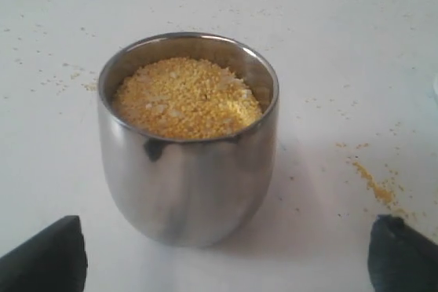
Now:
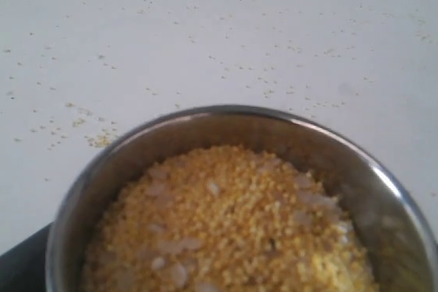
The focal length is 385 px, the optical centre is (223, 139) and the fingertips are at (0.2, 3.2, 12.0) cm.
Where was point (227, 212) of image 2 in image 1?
[181, 84]
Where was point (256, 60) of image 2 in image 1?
[205, 22]
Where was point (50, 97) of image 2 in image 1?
[50, 60]
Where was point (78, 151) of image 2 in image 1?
[78, 93]
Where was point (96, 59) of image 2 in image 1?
[79, 30]
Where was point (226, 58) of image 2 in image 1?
[181, 22]
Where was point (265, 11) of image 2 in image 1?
out of view
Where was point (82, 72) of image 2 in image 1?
[70, 40]
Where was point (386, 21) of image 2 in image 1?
out of view
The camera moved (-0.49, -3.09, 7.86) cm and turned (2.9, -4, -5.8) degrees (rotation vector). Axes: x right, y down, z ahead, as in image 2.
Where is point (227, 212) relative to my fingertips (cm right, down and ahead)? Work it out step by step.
In image 1: (181, 84)
Lens distortion: small
With the camera's turn undone = (181, 84) rotated by (-2.9, 4, 5.8) degrees = (213, 101)
Disparity in y = 101 - 212 = -111 px
Pixels from centre = 101 - 139 = -38 px
Depth = (focal length * move down - pixels from centre * move ahead) / disparity = (385 * (-3.09) - (-38) * 7.86) / (-111) = (-1189.65 - (-298.68)) / (-111) = -890.97 / (-111) = 8.0 cm
Right of the camera = (x - centre x) * depth / focal length = (227 - 223) * 8.0 / 385 = 0.1 cm
Down from the camera = (y - centre y) * depth / focal length = (212 - 139) * 8.0 / 385 = 1.5 cm
From the fingertips = (right, down, depth) - fingertips = (0.1, 1.5, 8.0) - (0.2, 3.2, 12.0) = (-0.1, -1.7, -4.0) cm
Between the fingers? no
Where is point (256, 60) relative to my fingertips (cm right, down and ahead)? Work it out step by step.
In image 1: (205, 22)
Lens distortion: small
With the camera's turn undone = (205, 22) rotated by (-2.9, 4, 5.8) degrees = (243, 43)
Disparity in y = 43 - 60 = -17 px
Pixels from centre = 43 - 139 = -96 px
Depth = (focal length * move down - pixels from centre * move ahead) / disparity = (385 * (-3.09) - (-96) * 7.86) / (-17) = (-1189.65 - (-754.56)) / (-17) = -435.09 / (-17) = 25.6 cm
Right of the camera = (x - centre x) * depth / focal length = (256 - 223) * 25.6 / 385 = 2.2 cm
Down from the camera = (y - centre y) * depth / focal length = (60 - 139) * 25.6 / 385 = -5.3 cm
From the fingertips = (right, down, depth) - fingertips = (2.2, -5.3, 25.6) - (0.2, 3.2, 12.0) = (2.0, -8.5, 13.6) cm
Between the fingers? no
